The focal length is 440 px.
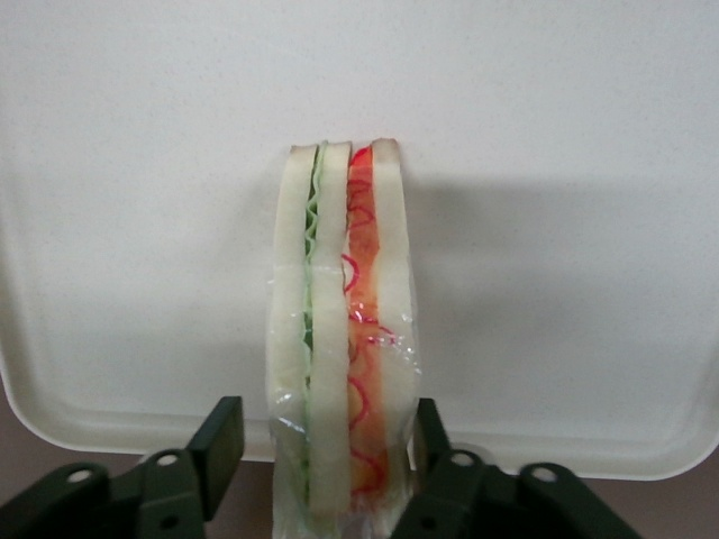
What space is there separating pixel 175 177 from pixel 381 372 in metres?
0.128

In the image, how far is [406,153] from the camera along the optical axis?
0.191m

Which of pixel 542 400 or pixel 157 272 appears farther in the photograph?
pixel 542 400

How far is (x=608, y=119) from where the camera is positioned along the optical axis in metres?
0.185

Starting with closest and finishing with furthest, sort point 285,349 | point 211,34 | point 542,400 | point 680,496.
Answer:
point 285,349 → point 211,34 → point 542,400 → point 680,496

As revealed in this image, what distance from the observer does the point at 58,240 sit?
0.203 m

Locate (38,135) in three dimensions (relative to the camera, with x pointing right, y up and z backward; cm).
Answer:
(-14.0, 6.0, -18.7)

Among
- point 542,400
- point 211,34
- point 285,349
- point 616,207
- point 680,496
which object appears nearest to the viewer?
point 285,349

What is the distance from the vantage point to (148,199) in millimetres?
197

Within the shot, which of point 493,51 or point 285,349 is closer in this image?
point 285,349

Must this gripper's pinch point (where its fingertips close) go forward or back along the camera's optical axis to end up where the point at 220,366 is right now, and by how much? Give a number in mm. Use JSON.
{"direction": "forward", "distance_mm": 64}

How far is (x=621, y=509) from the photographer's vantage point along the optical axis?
0.267 meters

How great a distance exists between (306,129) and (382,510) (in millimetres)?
151

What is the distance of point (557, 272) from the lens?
211mm

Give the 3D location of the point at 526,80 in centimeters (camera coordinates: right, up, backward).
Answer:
(6.8, 8.1, -18.0)

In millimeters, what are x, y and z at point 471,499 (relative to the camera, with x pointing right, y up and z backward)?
(24, -49, -96)

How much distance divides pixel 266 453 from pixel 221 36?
0.209m

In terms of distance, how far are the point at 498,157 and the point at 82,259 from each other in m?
0.199

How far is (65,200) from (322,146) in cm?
12.0

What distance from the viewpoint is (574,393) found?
236 millimetres

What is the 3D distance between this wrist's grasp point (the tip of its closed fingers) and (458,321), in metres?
0.088

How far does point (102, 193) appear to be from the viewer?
196mm

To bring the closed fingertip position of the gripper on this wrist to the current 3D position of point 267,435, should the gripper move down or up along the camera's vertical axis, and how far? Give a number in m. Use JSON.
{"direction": "down", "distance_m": 0.036}

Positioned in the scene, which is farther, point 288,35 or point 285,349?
point 288,35

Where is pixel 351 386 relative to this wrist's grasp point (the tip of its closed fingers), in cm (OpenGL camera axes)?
(0.8, 1.7, 2.5)

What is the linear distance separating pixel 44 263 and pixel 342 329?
0.162 meters

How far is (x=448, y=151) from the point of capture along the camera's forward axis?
0.626ft
